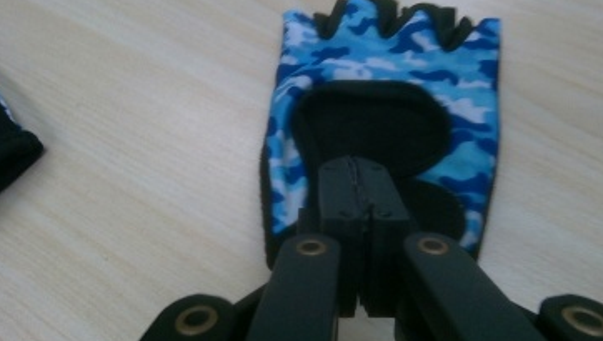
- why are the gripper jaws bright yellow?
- They aren't yellow, the gripper jaws are black.
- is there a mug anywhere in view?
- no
- Distance of the point located at (463, 70) from the lens, in metres? Tell me briefly.
- About 0.148 m.
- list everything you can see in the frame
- camo glove, partial dark item at left, light wood-look surface, black gripper
